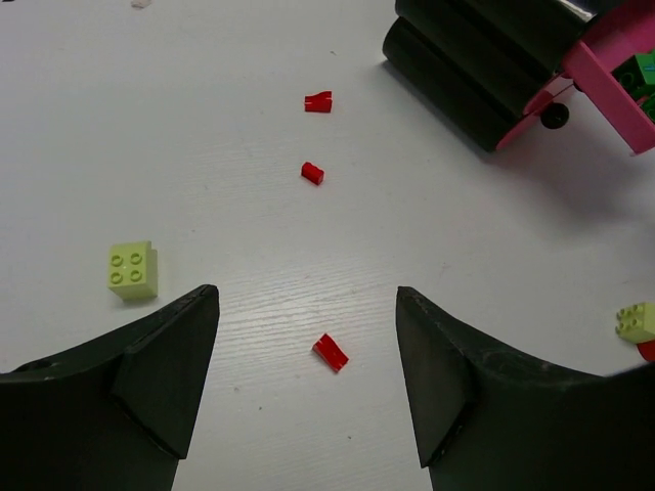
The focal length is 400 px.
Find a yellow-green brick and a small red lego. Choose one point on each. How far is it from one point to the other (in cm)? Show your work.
Yellow-green brick: pixel (132, 270), depth ≈ 34.4 cm
Small red lego: pixel (331, 352), depth ≈ 36.3 cm
Difference across the image ≈ 18.7 cm
Depth difference = 36.3 - 34.4 = 1.9 cm
Distance = sqrt(difference across the image^2 + depth difference^2) = sqrt(18.7^2 + 1.9^2) = 18.8 cm
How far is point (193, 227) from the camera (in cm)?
41.1
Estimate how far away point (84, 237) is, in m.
0.394
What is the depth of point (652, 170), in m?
0.505
